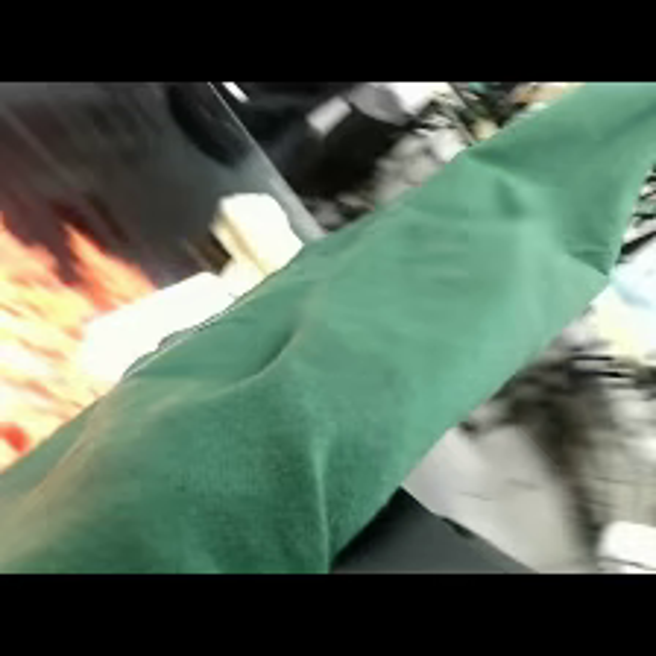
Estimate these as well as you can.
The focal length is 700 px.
[request] Under 0.7m from the camera, the spot at x=197, y=314?
1. Yes
2. No
[reply] 2
[request] Compare the depth of the spot at x=306, y=232 and the spot at x=130, y=341; which is closer to the camera?
1. the spot at x=306, y=232
2. the spot at x=130, y=341
[reply] 2
[request] I'd like the distance from the camera to the spot at x=247, y=279.
1. 0.502m
2. 1.009m
[reply] 2
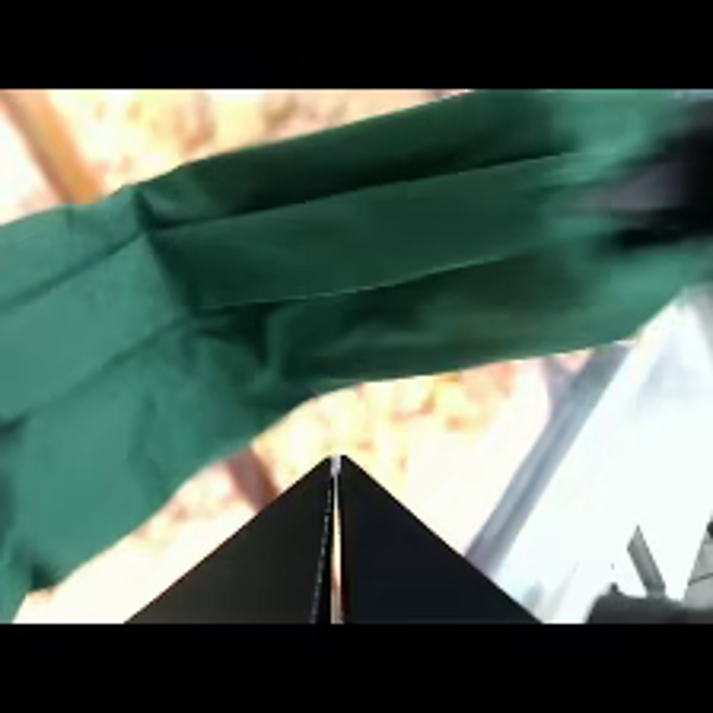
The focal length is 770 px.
[request] Under 0.2m from the camera, the spot at x=141, y=383?
1. No
2. Yes
[reply] 1
[request] Compare the depth of the spot at x=84, y=176 and the spot at x=609, y=558; which is closer to the camera?
1. the spot at x=84, y=176
2. the spot at x=609, y=558
[reply] 1
[request] I'd like the distance from the camera to the spot at x=463, y=517.
1. 0.628m
2. 0.394m
[reply] 1
